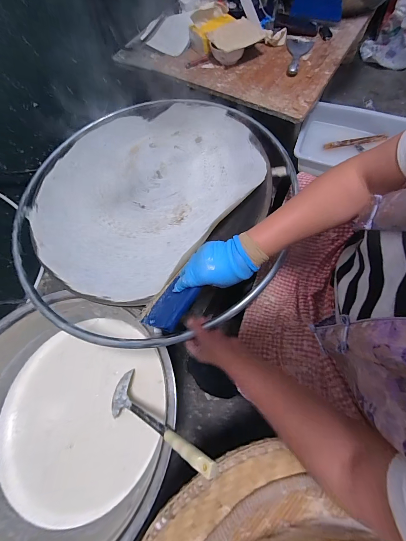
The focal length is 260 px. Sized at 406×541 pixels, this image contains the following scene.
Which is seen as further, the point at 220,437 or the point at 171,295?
the point at 220,437

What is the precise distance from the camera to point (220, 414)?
98.4 centimetres

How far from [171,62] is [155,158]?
0.472 metres

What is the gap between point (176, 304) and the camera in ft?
1.475

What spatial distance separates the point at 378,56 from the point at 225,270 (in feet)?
6.166

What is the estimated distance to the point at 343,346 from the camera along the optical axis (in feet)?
0.910

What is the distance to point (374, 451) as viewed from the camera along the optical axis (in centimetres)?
32.2

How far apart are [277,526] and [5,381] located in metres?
0.732

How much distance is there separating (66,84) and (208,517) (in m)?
1.278

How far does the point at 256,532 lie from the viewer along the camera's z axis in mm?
556

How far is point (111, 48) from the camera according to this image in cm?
91.3

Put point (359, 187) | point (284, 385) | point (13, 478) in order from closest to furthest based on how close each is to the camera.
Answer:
point (359, 187)
point (284, 385)
point (13, 478)

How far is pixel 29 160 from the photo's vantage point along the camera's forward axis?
903 millimetres

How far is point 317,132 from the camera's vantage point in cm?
84.2

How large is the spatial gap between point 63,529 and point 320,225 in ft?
2.782

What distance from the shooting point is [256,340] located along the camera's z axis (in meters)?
0.568

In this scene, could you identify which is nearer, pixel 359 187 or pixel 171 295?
pixel 359 187

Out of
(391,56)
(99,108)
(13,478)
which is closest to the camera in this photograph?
(13,478)

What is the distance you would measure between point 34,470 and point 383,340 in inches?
33.67

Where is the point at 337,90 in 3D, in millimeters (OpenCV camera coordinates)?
(816, -1101, 1283)

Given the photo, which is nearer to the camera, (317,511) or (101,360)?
(317,511)

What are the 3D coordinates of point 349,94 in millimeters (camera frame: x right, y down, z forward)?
(900, -1088, 1289)

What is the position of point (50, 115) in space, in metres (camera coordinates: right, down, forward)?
(-0.544, -0.576, 0.879)
